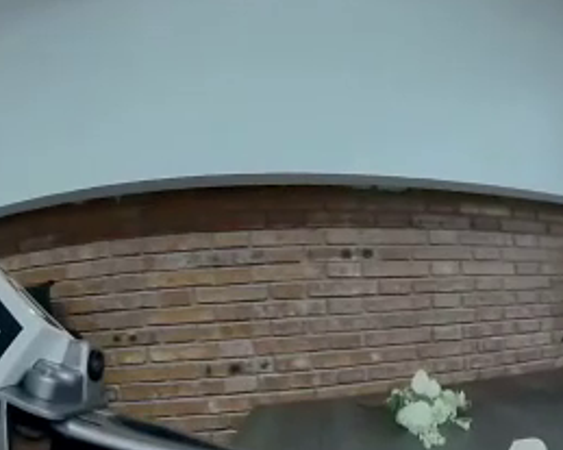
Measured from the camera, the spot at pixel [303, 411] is 77 cm away.
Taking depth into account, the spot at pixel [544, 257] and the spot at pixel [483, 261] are 29 cm apart.
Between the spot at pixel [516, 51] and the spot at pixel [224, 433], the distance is 182 cm.
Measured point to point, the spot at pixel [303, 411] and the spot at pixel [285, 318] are 34 cm apart.
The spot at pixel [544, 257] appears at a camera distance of 101 cm.
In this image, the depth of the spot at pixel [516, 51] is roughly 112 cm.
